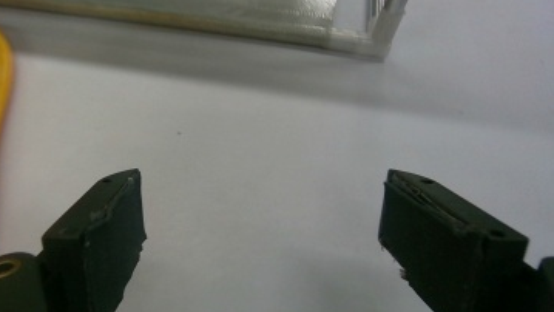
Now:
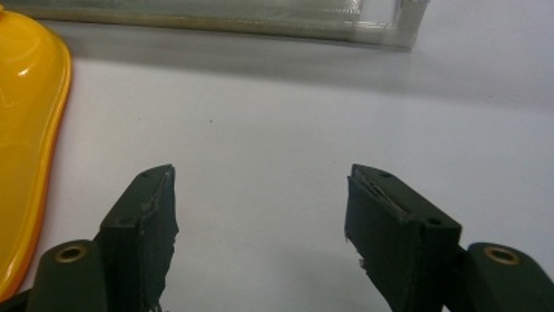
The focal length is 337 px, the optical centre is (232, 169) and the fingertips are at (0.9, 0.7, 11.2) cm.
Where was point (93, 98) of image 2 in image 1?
[39, 100]
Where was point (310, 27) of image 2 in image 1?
[284, 31]
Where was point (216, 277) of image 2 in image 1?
[195, 287]
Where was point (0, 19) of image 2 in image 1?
out of view
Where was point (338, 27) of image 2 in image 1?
[312, 32]
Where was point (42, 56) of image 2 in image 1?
out of view
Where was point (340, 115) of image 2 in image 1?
[317, 125]
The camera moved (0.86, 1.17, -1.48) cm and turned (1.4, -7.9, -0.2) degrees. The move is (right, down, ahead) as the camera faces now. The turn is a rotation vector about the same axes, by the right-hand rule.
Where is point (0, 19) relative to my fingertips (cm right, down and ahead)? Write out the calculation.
In image 1: out of view, so can't triangulate
Depth ≈ 21.1 cm
Right of the camera ≈ -14.7 cm
Down from the camera ≈ -9.5 cm
From the fingertips = (right, down, depth) − fingertips = (-14.7, -9.5, 21.1) − (0.9, 0.7, 11.2) = (-15.6, -10.2, 9.9) cm
Would the fingertips close on that exact spot? no
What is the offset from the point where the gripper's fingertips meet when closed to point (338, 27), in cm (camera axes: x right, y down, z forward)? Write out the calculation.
In image 1: (312, 32)
Lens distortion: small
Corrected for the turn = (312, 32) rotated by (-1.4, 7.9, 0.2) degrees = (363, 36)
Shift in x = 363 − 338 = 25 px
Pixels from centre = 363 − 232 = 131 px
Depth = (focal length × move right − pixels from centre × move ahead) ÷ shift = (337 × 0.86 − 131 × (-1.48)) ÷ 25 = (289.82 − (-193.88)) ÷ 25 = 483.7 ÷ 25 = 19.3 cm
Right of the camera ≈ 6.2 cm
Down from the camera ≈ -8.3 cm
From the fingertips = (right, down, depth) − fingertips = (6.2, -8.3, 19.3) − (0.9, 0.7, 11.2) = (5.3, -9.0, 8.1) cm
Would the fingertips close on that exact spot? no
